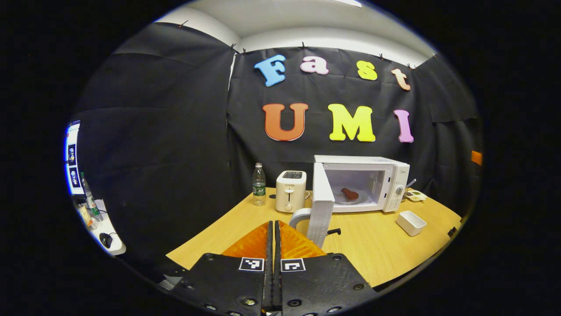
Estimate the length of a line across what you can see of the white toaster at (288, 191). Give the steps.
Physical size ≈ 11.0 cm
Edges: (276, 191), (305, 192)
Size in the image = sqrt((305 - 276)^2 + (192 - 191)^2) = 29 px
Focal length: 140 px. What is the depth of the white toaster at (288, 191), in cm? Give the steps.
Distance = focal length * physical size / size in the image = 140 * 11.0 / 29 = 53.1 cm
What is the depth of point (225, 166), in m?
0.894
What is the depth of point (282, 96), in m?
0.884
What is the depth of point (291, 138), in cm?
89.1
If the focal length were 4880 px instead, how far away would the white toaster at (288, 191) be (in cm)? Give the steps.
Distance = focal length * physical size / size in the image = 4880 * 11.0 / 29 = 1851.0 cm
